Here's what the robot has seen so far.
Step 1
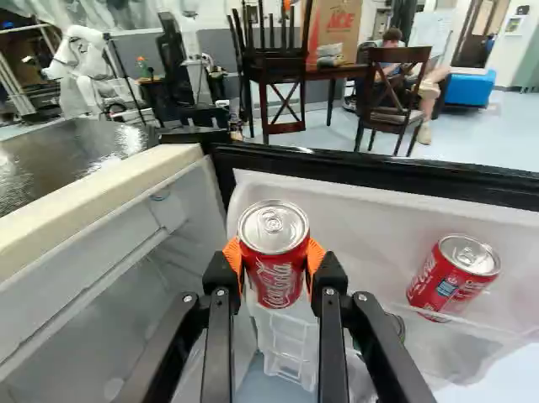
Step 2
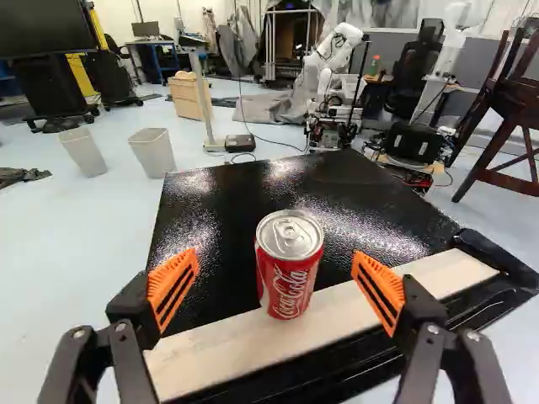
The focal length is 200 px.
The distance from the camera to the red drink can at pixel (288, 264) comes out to 14.6 cm.
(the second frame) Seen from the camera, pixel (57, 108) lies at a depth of 283.5 cm.
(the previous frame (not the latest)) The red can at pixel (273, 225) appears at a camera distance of 16.1 cm.
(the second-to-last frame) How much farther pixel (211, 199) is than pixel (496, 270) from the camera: 13.9 cm.
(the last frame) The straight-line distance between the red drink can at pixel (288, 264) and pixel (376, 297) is 6.8 cm.
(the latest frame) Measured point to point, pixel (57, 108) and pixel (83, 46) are 113.7 cm apart.
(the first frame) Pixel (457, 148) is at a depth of 219.3 cm.
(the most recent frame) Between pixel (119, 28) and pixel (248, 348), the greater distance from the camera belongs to pixel (119, 28).
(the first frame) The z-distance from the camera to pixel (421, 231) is 22.3 cm.
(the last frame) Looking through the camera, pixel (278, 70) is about 494.6 cm away.
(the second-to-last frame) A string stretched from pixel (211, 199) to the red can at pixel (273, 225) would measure 18.9 cm.
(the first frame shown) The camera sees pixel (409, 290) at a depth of 25.8 cm.
